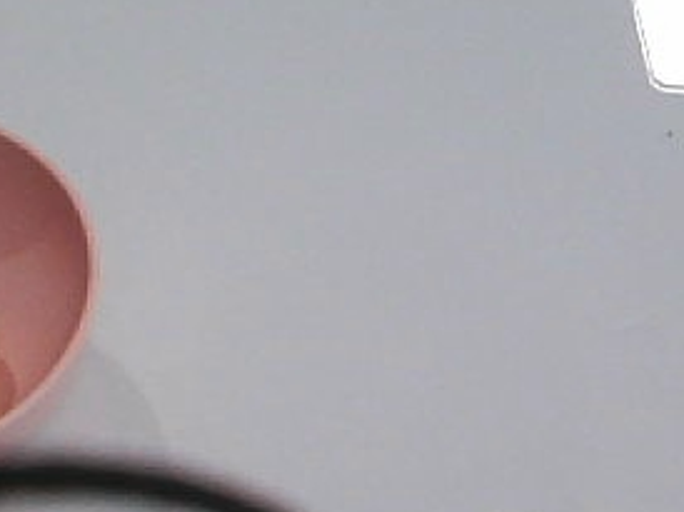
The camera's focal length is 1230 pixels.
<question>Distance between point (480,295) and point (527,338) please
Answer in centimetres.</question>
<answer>Around 2.4 cm, point to point.</answer>
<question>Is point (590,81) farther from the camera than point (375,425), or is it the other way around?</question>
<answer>It would be point (590,81).</answer>
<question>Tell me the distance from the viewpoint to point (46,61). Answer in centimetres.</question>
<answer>About 49.4 cm.</answer>
